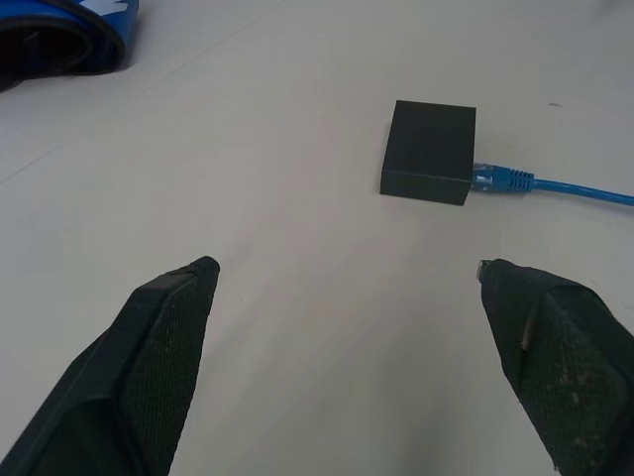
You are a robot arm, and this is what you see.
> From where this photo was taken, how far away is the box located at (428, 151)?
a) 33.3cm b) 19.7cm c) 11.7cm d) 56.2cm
b
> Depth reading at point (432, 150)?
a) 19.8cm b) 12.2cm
a
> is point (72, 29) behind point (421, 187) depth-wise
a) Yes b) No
a
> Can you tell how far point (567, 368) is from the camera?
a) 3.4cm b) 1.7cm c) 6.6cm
c
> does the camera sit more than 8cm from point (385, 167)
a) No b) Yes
b
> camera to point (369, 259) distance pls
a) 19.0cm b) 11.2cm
a
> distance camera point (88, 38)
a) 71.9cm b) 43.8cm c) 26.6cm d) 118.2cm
c
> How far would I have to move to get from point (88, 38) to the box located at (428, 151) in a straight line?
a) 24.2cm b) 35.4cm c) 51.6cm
a
